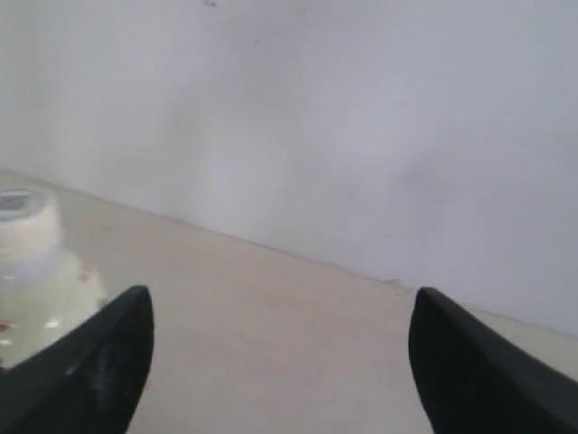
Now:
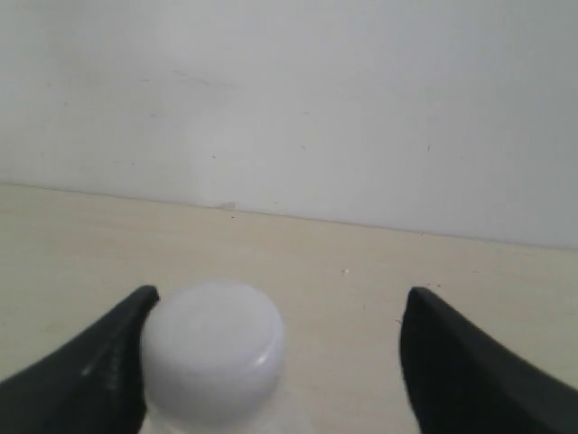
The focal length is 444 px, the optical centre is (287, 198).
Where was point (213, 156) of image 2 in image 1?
[384, 243]
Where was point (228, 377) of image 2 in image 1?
out of view
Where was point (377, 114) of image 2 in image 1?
[551, 231]
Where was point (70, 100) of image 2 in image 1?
[275, 184]
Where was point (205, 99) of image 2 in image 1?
[388, 198]
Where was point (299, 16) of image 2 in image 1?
[488, 145]
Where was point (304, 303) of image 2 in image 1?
hidden
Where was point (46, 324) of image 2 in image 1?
[258, 371]
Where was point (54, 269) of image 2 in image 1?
[256, 323]
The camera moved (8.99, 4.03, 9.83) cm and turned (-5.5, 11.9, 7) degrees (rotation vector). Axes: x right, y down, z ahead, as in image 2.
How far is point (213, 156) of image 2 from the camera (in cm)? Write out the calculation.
Match in image 1: (384, 243)
Lens distortion: small
Corrected for the turn = (384, 243) rotated by (5.5, -11.9, -7) degrees = (292, 193)
Parallax in x = 292 − 213 = 79 px
Pixels from centre = 292 − 287 = 5 px
Depth = (focal length × move right − pixels from centre × move ahead) ÷ parallax = (444 × 8.99 − 5 × 9.83) ÷ 79 = (3991.56 − 49.15) ÷ 79 = 3942.41 ÷ 79 = 49.9 cm
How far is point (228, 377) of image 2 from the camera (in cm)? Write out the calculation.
Match in image 1: out of view, so can't triangulate
Depth by eye ≈ 8.9 cm
